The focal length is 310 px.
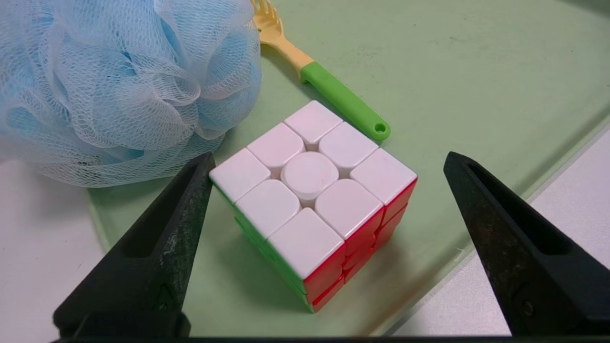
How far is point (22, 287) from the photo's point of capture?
0.156 metres

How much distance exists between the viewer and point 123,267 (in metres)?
0.070

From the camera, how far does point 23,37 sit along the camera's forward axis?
112mm

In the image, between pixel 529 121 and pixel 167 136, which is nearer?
pixel 167 136

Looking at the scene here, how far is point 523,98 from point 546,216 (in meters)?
0.083

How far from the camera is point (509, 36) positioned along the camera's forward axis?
233 mm

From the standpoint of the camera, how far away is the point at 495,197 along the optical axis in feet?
0.306

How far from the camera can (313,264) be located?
0.093 metres

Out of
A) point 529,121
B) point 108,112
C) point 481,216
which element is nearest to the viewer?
point 481,216

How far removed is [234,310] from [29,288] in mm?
109

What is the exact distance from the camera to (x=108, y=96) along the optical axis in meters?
0.116

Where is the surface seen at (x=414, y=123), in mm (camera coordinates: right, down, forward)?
(71, -29, 194)

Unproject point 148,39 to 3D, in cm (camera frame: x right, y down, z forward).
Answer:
(-5.9, -5.0, 11.7)

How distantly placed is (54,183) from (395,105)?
0.732 ft

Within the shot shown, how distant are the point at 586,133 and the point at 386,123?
0.395ft

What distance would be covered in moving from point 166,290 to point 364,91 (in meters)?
0.177

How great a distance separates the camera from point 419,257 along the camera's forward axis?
0.491 ft

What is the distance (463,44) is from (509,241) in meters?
0.202

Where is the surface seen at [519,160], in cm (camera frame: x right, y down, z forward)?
(12.5, -0.5, 17.5)

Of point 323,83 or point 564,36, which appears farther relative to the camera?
point 564,36

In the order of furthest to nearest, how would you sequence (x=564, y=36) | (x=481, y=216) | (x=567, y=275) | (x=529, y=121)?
(x=564, y=36), (x=529, y=121), (x=481, y=216), (x=567, y=275)

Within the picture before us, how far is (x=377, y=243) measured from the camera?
5.44 inches

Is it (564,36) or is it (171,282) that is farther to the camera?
(564,36)
